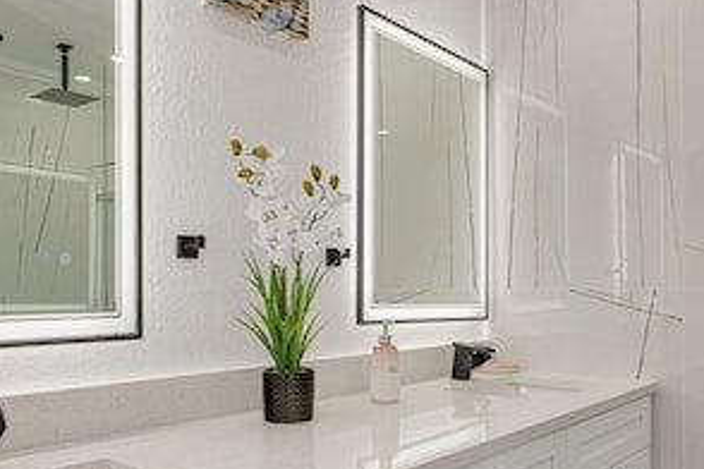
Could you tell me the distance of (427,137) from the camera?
90.9 inches

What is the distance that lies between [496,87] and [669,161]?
2.38 ft

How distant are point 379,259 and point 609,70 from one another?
99cm

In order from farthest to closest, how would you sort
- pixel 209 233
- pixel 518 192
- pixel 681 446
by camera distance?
pixel 518 192 > pixel 681 446 > pixel 209 233

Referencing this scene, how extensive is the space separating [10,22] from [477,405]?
1349mm

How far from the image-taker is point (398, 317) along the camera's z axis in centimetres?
214

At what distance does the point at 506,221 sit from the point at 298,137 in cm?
101

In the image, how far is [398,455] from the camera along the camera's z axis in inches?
45.2

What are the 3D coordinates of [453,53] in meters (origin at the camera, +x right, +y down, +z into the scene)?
(0.36, -0.64, 2.47)

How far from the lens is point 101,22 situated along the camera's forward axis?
141 centimetres

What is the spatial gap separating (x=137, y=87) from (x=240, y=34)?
356 mm

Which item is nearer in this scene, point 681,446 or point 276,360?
point 276,360

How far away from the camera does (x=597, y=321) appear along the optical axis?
221 centimetres

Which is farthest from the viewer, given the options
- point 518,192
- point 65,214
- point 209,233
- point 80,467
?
point 518,192

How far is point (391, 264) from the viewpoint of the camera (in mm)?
2142

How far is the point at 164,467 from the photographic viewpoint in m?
1.07

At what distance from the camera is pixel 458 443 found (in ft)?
4.02

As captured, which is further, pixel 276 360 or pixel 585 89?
pixel 585 89

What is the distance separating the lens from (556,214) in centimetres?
235

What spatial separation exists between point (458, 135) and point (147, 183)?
4.32 ft

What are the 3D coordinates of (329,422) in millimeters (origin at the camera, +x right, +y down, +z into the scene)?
(-52, 426, 1470)

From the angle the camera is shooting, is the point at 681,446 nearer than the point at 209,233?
No

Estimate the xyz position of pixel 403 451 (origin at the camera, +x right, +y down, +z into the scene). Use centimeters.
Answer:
(9, 40, 119)
